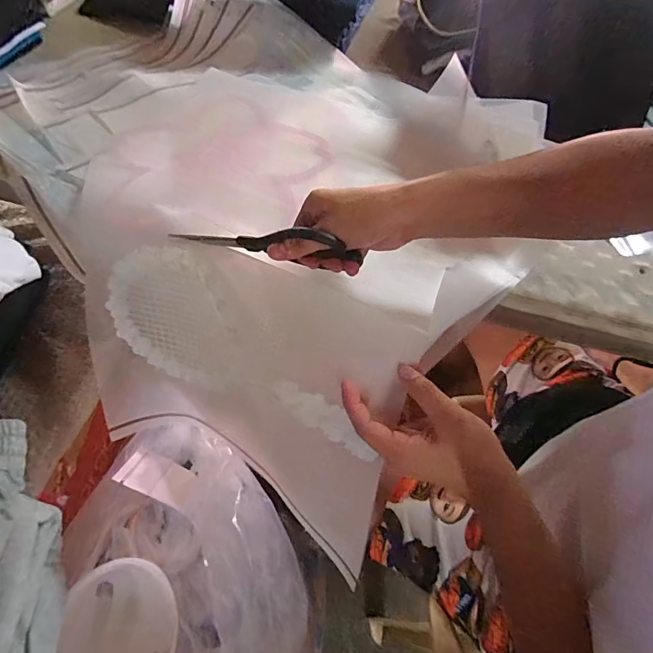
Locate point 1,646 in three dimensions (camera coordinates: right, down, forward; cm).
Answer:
(-25.4, 25.0, 32.7)

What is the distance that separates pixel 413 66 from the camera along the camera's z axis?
0.701m

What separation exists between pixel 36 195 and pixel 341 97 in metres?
0.430

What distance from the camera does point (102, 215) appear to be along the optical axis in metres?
0.469

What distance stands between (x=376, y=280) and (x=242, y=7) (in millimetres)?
515

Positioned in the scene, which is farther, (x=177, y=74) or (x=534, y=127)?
(x=177, y=74)

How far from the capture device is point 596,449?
39.7 cm

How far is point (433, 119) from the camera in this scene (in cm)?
55.4

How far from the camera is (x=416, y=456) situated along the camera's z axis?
313mm

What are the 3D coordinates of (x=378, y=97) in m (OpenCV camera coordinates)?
(0.078, -0.340, 0.622)

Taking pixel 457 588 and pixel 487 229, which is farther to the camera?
pixel 457 588

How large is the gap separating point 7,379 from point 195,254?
286 millimetres

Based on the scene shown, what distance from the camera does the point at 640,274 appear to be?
0.499 meters

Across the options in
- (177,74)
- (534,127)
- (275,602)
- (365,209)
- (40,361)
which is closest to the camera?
(365,209)

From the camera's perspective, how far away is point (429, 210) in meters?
0.343

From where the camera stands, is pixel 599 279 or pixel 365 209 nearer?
pixel 365 209

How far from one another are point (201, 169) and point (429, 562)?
53.3 centimetres

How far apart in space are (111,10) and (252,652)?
1170 millimetres

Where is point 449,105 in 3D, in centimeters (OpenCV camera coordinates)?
(15.7, -28.1, 53.2)

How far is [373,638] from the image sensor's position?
89.6 centimetres

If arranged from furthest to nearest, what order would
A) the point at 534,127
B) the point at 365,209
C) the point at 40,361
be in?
1. the point at 40,361
2. the point at 534,127
3. the point at 365,209

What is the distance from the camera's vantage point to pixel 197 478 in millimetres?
613

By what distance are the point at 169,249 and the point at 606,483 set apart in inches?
17.74
